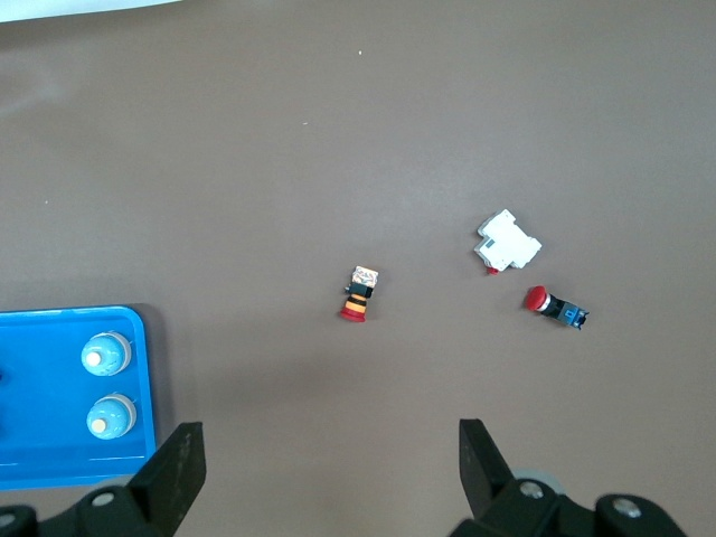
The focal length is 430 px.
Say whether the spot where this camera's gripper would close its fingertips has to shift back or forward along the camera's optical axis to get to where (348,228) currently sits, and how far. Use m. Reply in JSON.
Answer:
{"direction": "forward", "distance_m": 0.468}

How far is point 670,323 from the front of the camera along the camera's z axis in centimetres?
62.7

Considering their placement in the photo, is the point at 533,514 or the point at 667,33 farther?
the point at 667,33

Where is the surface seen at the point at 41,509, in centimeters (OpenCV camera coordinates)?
(-49.9, 37.5, 67.3)

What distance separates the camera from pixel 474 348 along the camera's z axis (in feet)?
2.092

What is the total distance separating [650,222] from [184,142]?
2.253 feet

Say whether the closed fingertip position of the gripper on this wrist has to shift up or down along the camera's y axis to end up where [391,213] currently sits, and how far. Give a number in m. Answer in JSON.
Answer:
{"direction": "up", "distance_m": 0.143}

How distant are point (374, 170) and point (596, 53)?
35.5cm

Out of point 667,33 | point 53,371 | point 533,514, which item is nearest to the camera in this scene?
point 533,514

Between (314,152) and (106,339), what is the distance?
1.324ft

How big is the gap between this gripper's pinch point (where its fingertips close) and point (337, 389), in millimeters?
498

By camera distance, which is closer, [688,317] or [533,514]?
[533,514]

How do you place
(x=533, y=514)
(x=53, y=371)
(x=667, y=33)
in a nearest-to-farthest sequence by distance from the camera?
(x=533, y=514) < (x=667, y=33) < (x=53, y=371)

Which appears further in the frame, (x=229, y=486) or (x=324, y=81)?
(x=229, y=486)

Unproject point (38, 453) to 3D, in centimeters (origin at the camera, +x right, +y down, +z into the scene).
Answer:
(-49.8, 28.3, 66.3)

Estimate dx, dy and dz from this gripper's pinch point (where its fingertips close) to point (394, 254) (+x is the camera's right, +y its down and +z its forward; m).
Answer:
(0.060, -0.083, 0.468)

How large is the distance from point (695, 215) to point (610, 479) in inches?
16.08

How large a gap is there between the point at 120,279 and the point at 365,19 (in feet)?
1.715

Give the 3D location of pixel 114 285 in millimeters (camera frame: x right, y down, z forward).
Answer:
(-370, 23, 646)

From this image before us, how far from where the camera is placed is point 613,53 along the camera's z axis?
60.6 cm

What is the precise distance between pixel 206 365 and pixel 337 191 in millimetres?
325

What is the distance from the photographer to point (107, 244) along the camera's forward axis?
2.108ft

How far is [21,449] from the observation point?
662 mm

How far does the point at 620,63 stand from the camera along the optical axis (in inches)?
23.89

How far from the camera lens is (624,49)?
1.987 ft

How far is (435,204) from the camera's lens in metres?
0.626

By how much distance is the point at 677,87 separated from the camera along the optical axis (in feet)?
1.991
